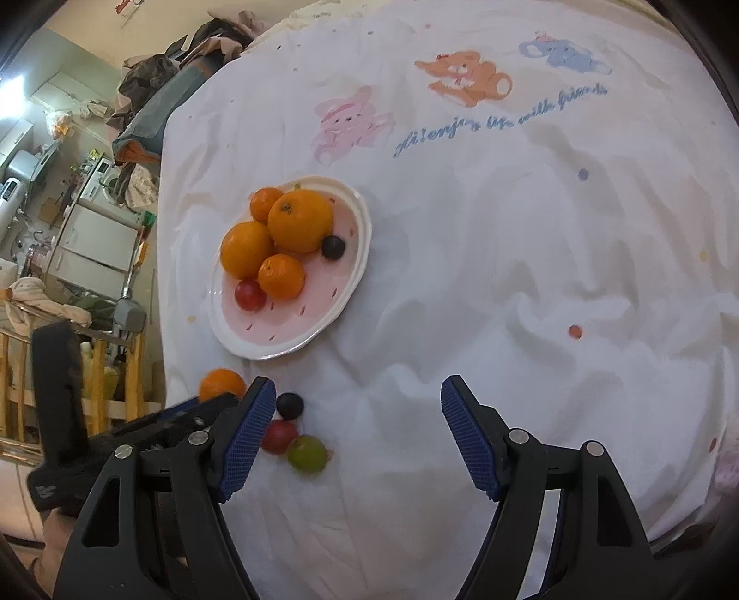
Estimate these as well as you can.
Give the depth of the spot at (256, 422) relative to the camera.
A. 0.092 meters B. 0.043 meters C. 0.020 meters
A.
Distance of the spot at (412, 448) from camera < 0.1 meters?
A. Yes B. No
B.
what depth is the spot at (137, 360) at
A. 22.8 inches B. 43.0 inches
B.
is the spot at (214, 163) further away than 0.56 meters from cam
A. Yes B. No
B.
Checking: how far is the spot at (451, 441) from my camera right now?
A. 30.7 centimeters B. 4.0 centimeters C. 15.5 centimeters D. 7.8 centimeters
C.
